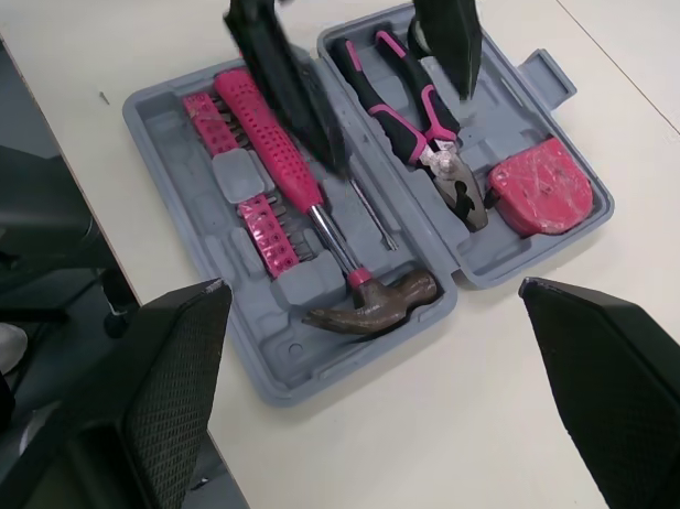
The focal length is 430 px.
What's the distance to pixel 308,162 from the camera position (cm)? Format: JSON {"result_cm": 26.2}
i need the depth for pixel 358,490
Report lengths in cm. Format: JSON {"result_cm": 21.5}
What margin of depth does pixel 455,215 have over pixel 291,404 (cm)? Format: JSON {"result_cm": 5.3}
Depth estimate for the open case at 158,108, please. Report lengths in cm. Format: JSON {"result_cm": 26.2}
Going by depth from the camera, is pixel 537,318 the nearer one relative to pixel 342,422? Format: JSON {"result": true}
